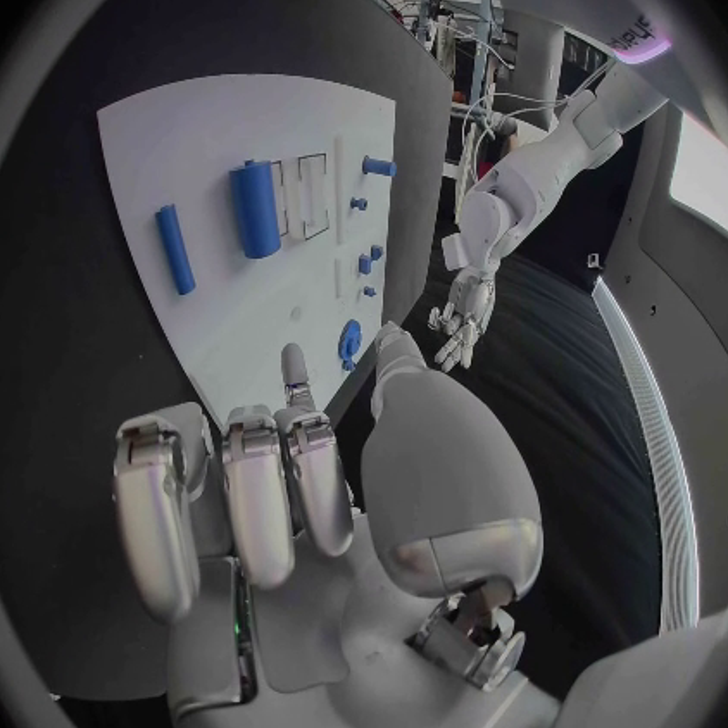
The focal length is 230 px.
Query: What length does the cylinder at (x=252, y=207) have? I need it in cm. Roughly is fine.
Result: 6 cm.
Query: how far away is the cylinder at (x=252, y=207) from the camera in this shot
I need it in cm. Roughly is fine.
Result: 14 cm.
